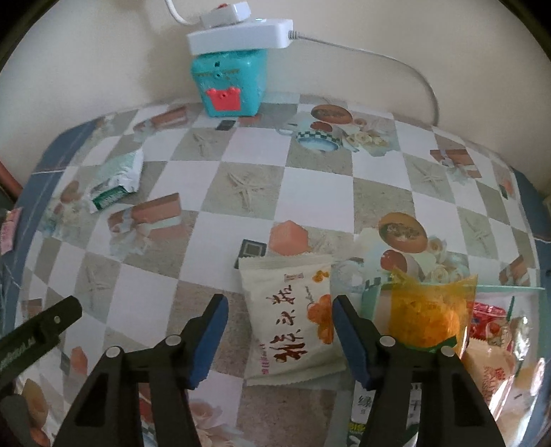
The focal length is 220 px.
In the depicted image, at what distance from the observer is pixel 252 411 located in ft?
0.358

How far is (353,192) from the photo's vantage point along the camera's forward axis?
0.192m

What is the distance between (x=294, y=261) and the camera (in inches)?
5.81

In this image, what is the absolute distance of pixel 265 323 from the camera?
0.125 metres

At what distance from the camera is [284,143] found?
225 mm

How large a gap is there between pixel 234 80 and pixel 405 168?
0.213 meters

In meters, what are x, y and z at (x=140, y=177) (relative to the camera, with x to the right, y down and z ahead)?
(-0.155, -0.056, 0.213)

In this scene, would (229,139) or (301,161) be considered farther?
(229,139)

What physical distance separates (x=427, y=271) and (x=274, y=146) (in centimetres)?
19.4

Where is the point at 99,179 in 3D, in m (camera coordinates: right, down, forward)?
(-0.198, -0.054, 0.183)

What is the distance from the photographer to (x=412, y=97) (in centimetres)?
23.7

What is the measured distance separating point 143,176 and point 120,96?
251 mm

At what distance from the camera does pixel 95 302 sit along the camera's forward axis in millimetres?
145

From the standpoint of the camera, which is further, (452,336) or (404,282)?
(404,282)

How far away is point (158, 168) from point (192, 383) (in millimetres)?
225

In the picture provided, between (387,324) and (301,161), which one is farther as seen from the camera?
(301,161)

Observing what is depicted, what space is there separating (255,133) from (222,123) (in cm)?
5.2

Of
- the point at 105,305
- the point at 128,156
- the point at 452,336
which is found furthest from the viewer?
the point at 128,156

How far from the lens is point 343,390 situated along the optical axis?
0.375 feet

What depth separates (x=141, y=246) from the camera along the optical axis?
6.77 inches

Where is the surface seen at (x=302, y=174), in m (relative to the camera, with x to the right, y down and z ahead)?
(0.025, -0.047, 0.203)

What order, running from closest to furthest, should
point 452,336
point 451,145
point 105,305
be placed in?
point 452,336 → point 105,305 → point 451,145

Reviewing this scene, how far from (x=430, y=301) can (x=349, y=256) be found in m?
0.077
